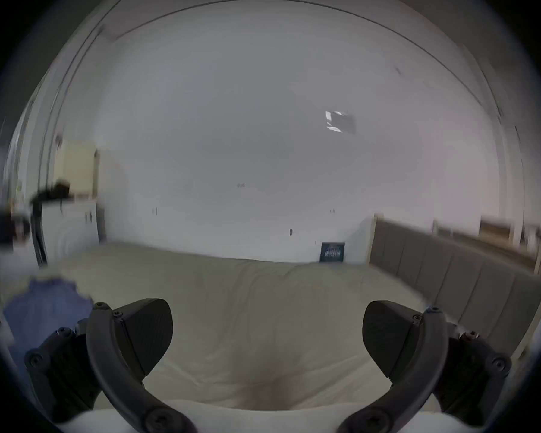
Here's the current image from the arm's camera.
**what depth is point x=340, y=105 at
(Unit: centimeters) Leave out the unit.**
105.0

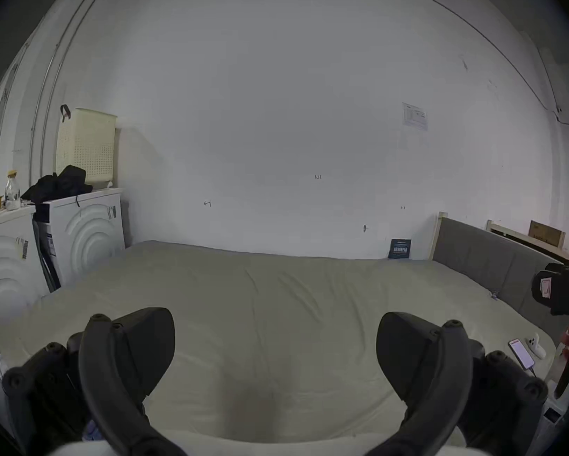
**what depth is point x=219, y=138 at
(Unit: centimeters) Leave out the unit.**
103.4

